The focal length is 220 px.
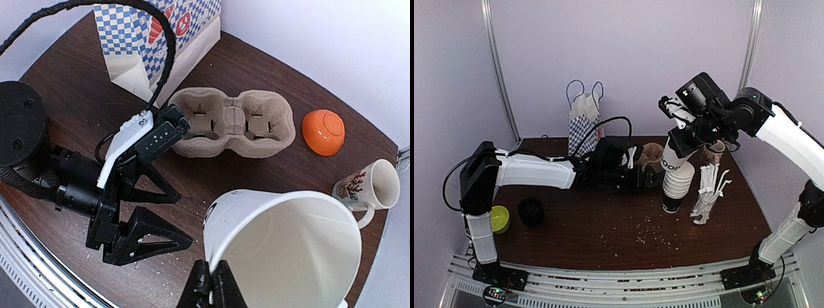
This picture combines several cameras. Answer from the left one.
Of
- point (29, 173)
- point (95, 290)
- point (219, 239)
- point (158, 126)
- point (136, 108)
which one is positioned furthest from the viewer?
point (136, 108)

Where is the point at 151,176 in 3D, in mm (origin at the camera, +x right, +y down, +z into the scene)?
(-69, 30, 255)

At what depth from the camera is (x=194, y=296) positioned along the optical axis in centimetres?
6.2

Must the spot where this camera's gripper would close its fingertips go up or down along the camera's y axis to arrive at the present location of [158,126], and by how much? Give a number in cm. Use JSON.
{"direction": "up", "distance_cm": 7.5}

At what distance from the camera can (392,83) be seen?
38.6 centimetres

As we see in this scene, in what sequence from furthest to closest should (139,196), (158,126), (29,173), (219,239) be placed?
(139,196), (158,126), (29,173), (219,239)

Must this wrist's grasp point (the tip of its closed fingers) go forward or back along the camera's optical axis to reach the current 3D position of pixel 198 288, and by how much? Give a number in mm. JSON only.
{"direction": "back", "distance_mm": 25}

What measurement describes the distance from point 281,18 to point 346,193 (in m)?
0.43

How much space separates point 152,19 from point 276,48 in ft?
1.25

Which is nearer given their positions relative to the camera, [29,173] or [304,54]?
[29,173]

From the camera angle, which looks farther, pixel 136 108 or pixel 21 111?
pixel 136 108

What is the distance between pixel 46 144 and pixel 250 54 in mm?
542

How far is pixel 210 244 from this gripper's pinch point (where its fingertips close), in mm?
12

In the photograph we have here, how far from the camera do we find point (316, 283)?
112mm

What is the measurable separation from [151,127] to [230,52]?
45.1cm

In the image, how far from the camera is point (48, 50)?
50.1cm

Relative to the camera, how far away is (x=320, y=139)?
1.435 feet

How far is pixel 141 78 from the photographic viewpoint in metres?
0.43

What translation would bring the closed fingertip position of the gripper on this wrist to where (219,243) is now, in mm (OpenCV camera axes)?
(3, -17, -8)

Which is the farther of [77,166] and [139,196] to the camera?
[139,196]

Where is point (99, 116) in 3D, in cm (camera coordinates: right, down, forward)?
(-24.5, -8.0, 44.3)

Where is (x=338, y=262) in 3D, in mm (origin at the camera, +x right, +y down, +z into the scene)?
(80, 67, 104)

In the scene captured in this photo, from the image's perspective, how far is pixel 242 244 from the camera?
17.3cm

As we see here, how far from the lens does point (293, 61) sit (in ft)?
1.74

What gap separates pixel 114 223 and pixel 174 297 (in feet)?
0.90

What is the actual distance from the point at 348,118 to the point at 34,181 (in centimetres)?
65.4

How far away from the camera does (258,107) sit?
382mm
